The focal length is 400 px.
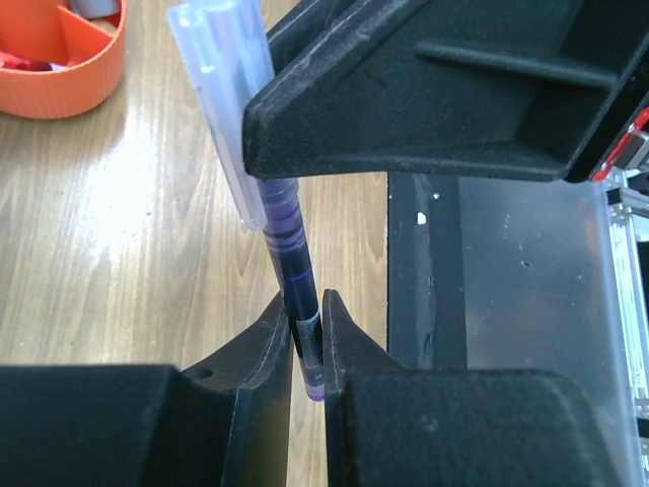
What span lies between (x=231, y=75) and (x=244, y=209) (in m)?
0.029

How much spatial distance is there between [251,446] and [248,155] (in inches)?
2.07

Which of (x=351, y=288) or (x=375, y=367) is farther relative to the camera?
(x=351, y=288)

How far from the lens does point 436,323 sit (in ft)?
1.713

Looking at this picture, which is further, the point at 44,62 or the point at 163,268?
the point at 163,268

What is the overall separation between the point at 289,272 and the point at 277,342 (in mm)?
22

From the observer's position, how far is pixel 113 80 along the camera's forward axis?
14.22 inches

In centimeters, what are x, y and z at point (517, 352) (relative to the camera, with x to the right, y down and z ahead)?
(27.9, 15.2, 57.7)

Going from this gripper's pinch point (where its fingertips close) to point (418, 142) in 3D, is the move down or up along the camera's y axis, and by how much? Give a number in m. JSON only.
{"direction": "up", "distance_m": 0.044}

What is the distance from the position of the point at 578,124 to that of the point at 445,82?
0.115 feet

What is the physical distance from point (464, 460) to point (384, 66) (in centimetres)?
7.1

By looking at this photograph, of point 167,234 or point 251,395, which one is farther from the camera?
point 167,234

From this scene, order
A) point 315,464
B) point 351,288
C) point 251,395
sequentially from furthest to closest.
point 351,288, point 315,464, point 251,395

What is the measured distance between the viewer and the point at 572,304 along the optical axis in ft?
2.146

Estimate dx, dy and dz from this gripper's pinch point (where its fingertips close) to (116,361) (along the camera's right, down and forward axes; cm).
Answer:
(-18.3, 8.3, 20.5)

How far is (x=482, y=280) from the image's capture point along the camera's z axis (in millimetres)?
573

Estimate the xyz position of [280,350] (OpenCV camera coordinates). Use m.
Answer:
(-0.011, 0.024, 0.094)

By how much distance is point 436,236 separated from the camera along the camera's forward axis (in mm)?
551

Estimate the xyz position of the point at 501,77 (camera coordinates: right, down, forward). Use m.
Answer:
(0.040, -0.039, 0.091)

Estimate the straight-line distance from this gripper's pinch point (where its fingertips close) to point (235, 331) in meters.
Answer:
0.280

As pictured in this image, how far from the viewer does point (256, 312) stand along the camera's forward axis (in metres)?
0.419

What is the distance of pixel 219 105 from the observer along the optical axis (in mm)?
74

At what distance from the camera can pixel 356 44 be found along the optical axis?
7.3 cm

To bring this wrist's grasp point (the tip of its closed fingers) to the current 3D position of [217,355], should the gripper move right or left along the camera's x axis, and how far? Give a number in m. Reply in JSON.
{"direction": "left", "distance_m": 0.018}

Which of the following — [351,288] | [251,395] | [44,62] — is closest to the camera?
[251,395]

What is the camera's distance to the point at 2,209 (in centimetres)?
33.9

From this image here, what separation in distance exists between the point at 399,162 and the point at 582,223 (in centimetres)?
76.1
